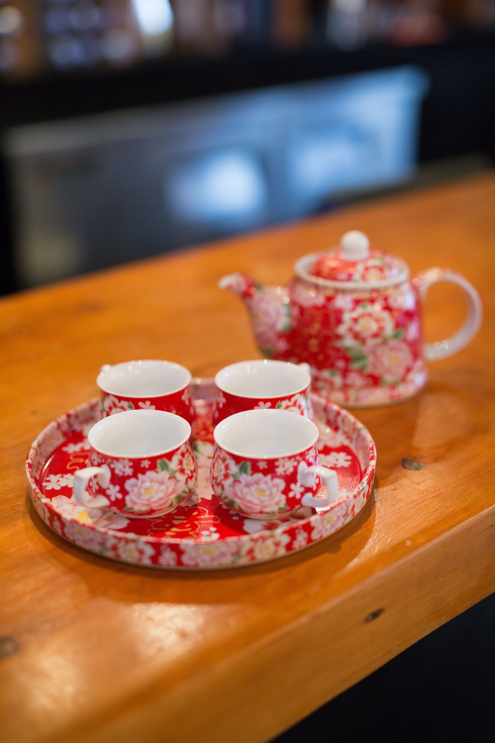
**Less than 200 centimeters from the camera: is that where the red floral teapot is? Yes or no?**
Yes

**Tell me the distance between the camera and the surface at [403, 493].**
77.1 centimeters

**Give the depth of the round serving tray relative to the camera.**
73.0 centimeters

